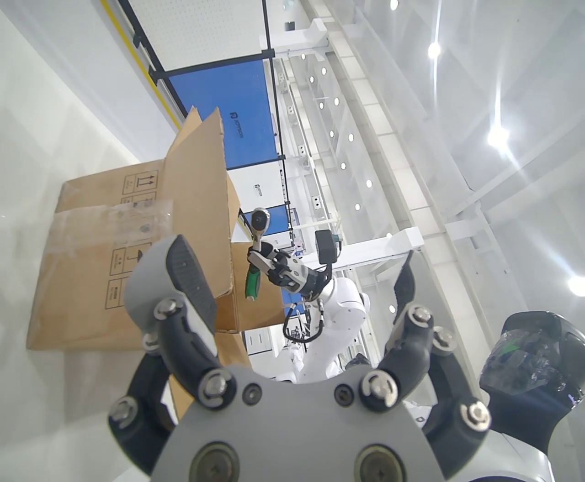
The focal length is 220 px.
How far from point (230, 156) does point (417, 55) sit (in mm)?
4418

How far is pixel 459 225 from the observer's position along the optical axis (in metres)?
4.29

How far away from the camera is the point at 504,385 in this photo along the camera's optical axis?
390 millimetres

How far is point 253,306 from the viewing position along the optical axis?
53.4cm

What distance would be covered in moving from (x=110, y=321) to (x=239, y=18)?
244.2cm

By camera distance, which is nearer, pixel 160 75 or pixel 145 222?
pixel 145 222

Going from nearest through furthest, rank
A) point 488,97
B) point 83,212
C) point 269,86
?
point 83,212 < point 269,86 < point 488,97

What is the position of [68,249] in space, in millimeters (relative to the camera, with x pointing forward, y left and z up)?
(257, 288, -11)

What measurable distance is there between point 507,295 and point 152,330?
5.50 meters

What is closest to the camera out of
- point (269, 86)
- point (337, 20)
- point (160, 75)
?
point (160, 75)

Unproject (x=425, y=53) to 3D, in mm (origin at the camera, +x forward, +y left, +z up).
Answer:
(4001, -2492, 3689)

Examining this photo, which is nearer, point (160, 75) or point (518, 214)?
point (160, 75)

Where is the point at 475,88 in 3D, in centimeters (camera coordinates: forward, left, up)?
(338.1, -296.8, 256.6)

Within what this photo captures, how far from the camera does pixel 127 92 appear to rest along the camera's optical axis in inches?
59.03

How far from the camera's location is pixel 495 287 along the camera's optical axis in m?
4.00

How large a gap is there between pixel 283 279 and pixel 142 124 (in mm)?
1954

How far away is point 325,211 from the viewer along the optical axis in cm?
679.2

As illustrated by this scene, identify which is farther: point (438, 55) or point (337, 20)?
point (337, 20)

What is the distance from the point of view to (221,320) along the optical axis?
1.646 ft

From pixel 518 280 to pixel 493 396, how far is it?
4.74m

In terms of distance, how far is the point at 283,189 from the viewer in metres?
3.81

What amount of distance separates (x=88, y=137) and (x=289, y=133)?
7246 millimetres

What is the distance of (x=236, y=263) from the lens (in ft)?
1.88
